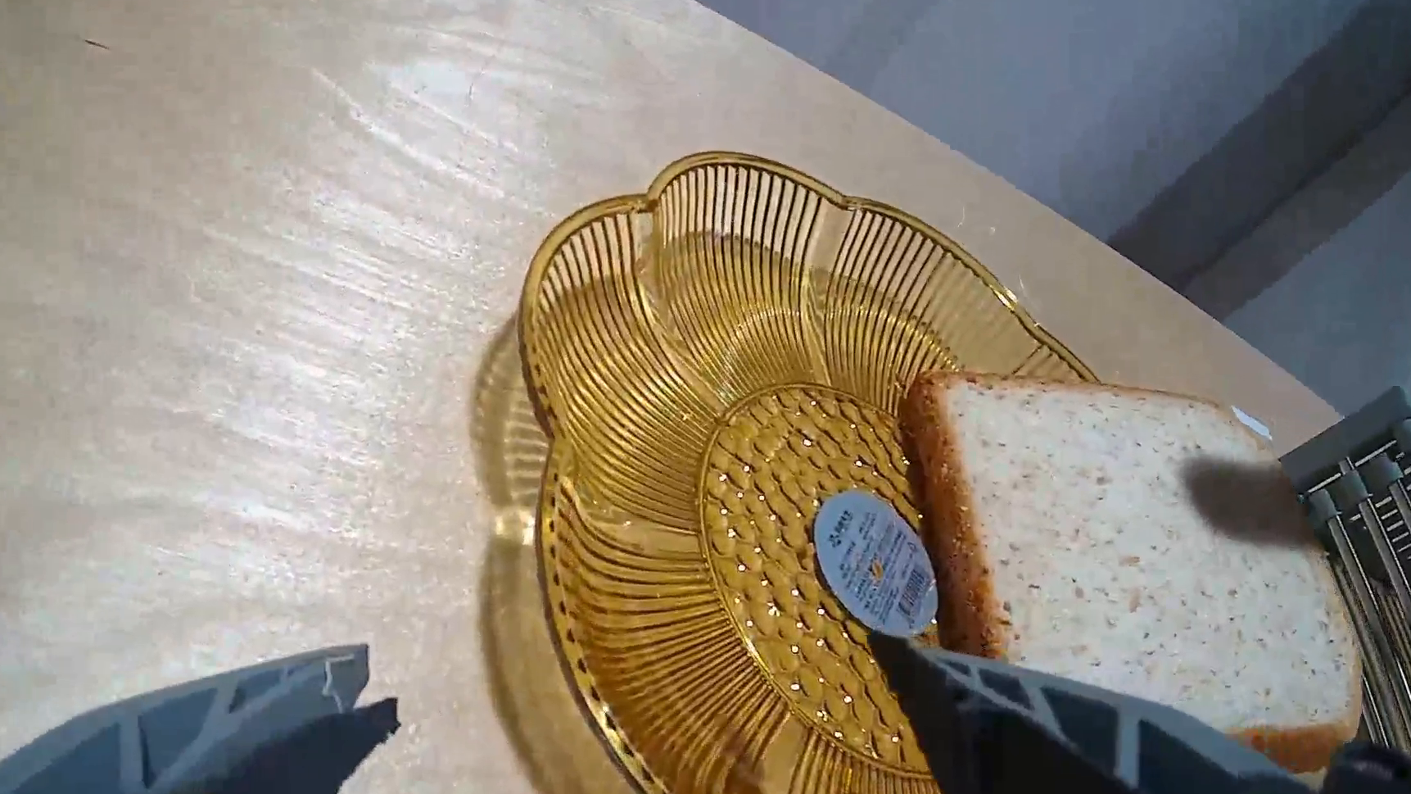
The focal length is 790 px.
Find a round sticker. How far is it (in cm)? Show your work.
Location: (869, 554)
Edge pixels: (828, 499), (923, 628)
Size in pixels = √((923 - 828)² + (628 - 499)²) = 160 px
Physical size ≈ 4.0 cm
Distance from the camera = focal length · physical size / size in pixels = 790 · 4.0 / 160 = 19.8 cm
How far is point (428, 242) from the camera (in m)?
0.193
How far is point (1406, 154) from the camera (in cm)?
156.0
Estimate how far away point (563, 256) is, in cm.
16.5
